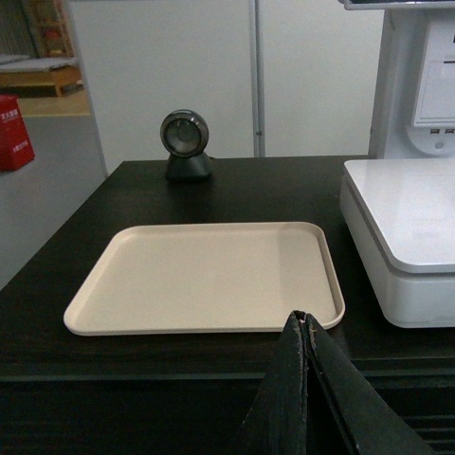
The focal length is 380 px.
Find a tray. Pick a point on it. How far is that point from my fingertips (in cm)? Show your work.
Where the fingertips would meet: at (298, 321), depth: about 10.0 cm
Tray: at (173, 279), depth: about 48.2 cm
Forward = object depth - fingertip depth = 48.2 - 10.0 = 38.2 cm
Right of the fingertips: about -12.4 cm
Down from the fingertips: about 3.3 cm
Distance = sqrt(forward^2 + right^2 + down^2) = sqrt(38.2^2 + (-12.4)^2 + 3.3^2) = 40.3 cm
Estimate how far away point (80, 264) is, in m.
0.518
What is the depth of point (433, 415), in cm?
37.9
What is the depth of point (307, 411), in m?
0.092
